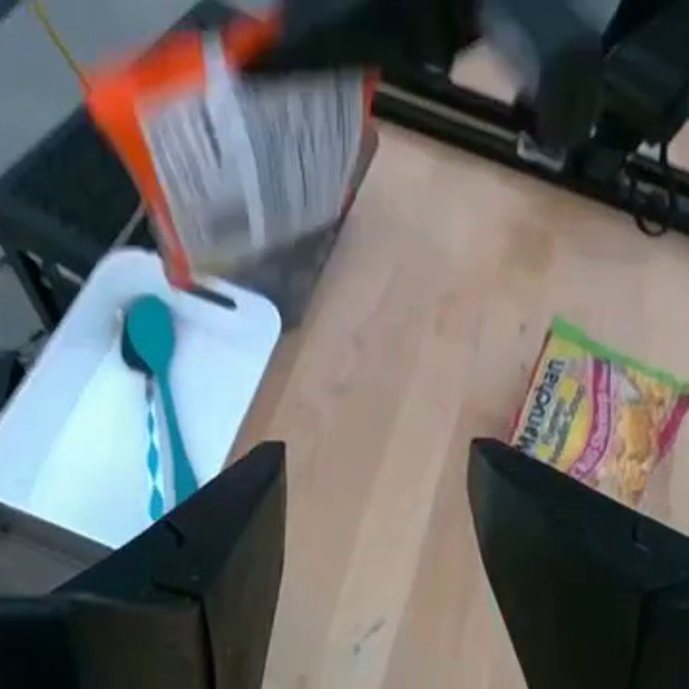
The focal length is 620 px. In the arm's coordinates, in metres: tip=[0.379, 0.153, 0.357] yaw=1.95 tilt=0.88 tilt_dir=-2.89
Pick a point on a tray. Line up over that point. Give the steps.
Tray: at (62, 450)
Going straight down, the gripper lands at: (252, 642)
Offset right in the image ≈ -0.147 m
Offset up in the image ≈ 0.126 m
Image right, in the arm's axes = (cos(yaw), sin(yaw)) = (cos(1.95), sin(1.95)) = (-0.370, 0.929)
Image up, in the arm's axes = (-sin(yaw), cos(yaw)) = (-0.929, -0.370)
Move = offset right × image right + offset up × image up = -0.147 × (-0.370, 0.929) + 0.126 × (-0.929, -0.370) = (-0.063, -0.183) m
Target = tip + move = (0.379, 0.153) + (-0.063, -0.183) = (0.316, -0.030) m
Distance to move = √((-0.063)² + (-0.183)²) = 0.194 m
Lined up before the move (within 0.02 m)? 0.194 ≥ 0.02, so no
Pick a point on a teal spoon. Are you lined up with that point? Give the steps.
Teal spoon: at (150, 333)
Going straight down, the gripper lands at: (252, 642)
Offset right in the image ≈ -0.093 m
Offset up in the image ≈ 0.216 m
Image right, in the arm's axes = (cos(yaw), sin(yaw)) = (cos(1.95), sin(1.95)) = (-0.370, 0.929)
Image up, in the arm's axes = (-sin(yaw), cos(yaw)) = (-0.929, -0.370)
Move = offset right × image right + offset up × image up = -0.093 × (-0.370, 0.929) + 0.216 × (-0.929, -0.370) = (-0.166, -0.166) m
Target = tip + move = (0.379, 0.153) + (-0.166, -0.166) = (0.213, -0.013) m
Distance to move = √((-0.166)² + (-0.166)²) = 0.235 m
Lined up (within 0.02 m)? 0.235 ≥ 0.02, so no
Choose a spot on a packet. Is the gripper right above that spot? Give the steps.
Packet: at (238, 148)
Going straight down, the gripper lands at: (252, 642)
Offset right in the image ≈ -0.031 m
Offset up in the image ≈ 0.160 m
Image right, in the arm's axes = (cos(yaw), sin(yaw)) = (cos(1.95), sin(1.95)) = (-0.370, 0.929)
Image up, in the arm's axes = (-sin(yaw), cos(yaw)) = (-0.929, -0.370)
Move = offset right × image right + offset up × image up = -0.031 × (-0.370, 0.929) + 0.160 × (-0.929, -0.370) = (-0.137, -0.088) m
Target = tip + move = (0.379, 0.153) + (-0.137, -0.088) = (0.242, 0.065) m
Distance to move = √((-0.137)² + (-0.088)²) = 0.163 m
Lined up (within 0.02 m)? 0.163 ≥ 0.02, so no
